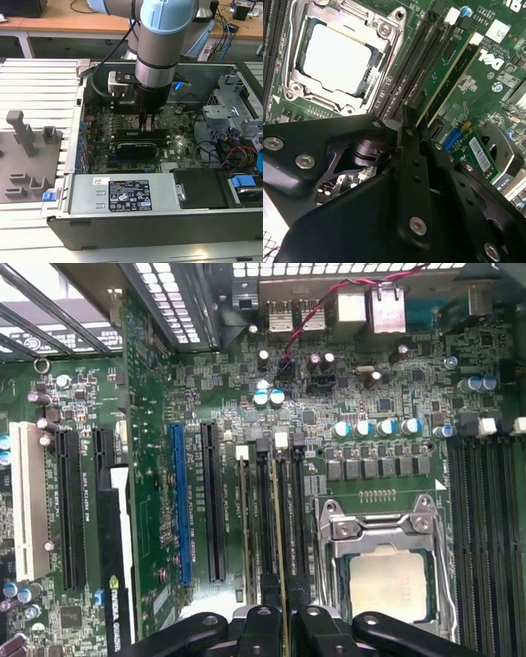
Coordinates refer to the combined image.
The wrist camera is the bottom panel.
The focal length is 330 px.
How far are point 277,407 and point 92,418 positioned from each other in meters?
0.108

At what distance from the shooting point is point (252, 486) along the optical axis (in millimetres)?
189

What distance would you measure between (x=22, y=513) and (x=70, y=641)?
8.0 centimetres

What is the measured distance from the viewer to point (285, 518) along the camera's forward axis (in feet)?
0.608

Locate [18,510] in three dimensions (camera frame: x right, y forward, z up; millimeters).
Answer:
(-131, 172, -25)

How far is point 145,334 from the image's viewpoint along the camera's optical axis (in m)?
0.138

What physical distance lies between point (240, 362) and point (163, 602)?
13.4 centimetres

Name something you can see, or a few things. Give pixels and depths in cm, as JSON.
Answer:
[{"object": "processor socket", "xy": [386, 578], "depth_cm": 18.4}]

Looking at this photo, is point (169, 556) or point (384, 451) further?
point (384, 451)

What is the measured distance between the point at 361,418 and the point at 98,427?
0.151 meters

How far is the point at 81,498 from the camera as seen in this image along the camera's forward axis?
0.187 m

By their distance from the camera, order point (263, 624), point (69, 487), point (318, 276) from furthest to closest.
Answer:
1. point (69, 487)
2. point (318, 276)
3. point (263, 624)

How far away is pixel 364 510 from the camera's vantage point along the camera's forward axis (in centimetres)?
19.0

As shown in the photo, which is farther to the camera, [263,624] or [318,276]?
[318,276]

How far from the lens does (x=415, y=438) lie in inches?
7.57

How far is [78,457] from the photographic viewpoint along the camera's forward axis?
0.614 feet

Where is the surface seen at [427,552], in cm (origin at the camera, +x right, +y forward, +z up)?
(9.5, 18.6, -5.1)

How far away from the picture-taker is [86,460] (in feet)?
0.617
